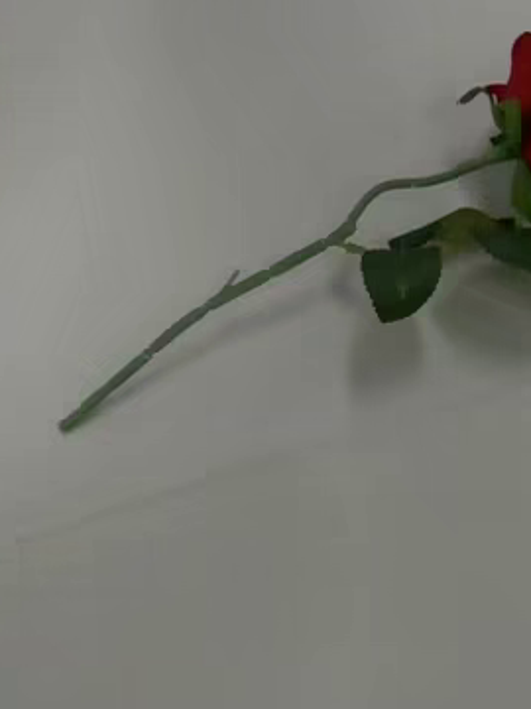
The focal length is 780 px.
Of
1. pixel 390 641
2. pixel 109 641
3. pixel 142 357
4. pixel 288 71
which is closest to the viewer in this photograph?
pixel 390 641

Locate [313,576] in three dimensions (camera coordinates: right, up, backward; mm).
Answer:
(20, -90, -307)

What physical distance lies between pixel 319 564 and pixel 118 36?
377 millimetres

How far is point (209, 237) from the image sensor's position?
0.410 metres

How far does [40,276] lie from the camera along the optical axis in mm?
444

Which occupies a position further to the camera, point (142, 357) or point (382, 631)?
point (142, 357)

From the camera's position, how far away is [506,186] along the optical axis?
358 millimetres

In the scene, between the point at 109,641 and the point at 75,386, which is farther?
the point at 75,386

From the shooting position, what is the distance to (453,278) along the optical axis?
1.136 feet

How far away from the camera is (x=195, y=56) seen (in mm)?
482

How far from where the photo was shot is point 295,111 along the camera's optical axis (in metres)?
0.430

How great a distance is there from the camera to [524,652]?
26.6cm

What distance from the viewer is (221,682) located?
30.0 centimetres

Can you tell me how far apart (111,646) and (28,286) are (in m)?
0.213

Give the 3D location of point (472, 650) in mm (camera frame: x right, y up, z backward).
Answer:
(76, -108, -272)

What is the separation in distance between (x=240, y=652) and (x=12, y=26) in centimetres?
47.3

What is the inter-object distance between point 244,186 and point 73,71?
7.03 inches

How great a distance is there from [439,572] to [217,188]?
23.8 centimetres

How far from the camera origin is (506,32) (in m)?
0.401

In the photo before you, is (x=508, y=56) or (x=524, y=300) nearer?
(x=524, y=300)

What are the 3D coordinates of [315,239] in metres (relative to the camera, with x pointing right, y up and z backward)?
(0.025, 0.056, -0.385)

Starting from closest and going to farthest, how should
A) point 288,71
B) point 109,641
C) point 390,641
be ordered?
point 390,641
point 109,641
point 288,71

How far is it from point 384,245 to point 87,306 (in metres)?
0.162
